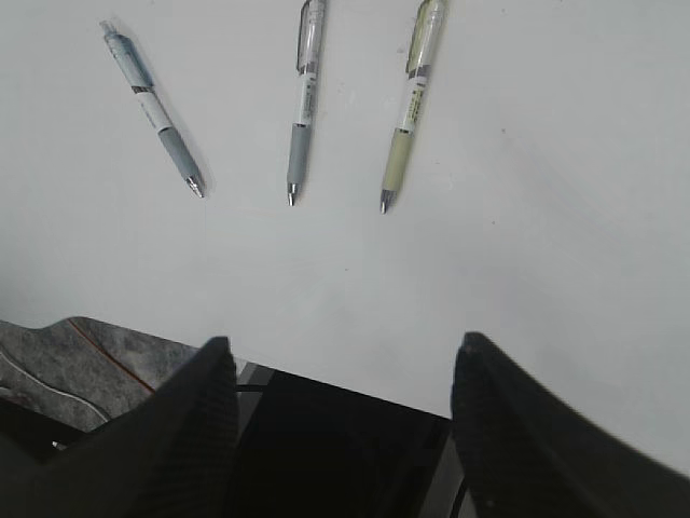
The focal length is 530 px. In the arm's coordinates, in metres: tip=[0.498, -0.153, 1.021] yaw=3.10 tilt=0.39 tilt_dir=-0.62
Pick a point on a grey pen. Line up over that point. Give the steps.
Grey pen: pixel (121, 45)
Going straight down, the gripper lands at: (455, 202)
Offset right in the picture ≈ -0.246 m
Offset up in the picture ≈ 0.105 m
Picture right, in the arm's axes = (cos(yaw), sin(yaw)) = (cos(3.10), sin(3.10)) = (-0.999, 0.042)
Picture up, in the arm's axes = (-sin(yaw), cos(yaw)) = (-0.042, -0.999)
Move = offset right × picture right + offset up × picture up = -0.246 × (-0.999, 0.042) + 0.105 × (-0.042, -0.999) = (0.241, -0.115) m
Target = tip + move = (0.498, -0.153) + (0.241, -0.115) = (0.739, -0.268) m
Distance to move = √(0.241² + (-0.115)²) = 0.267 m
Lined up before the move (within 0.02 m)? 0.267 ≥ 0.02, so no
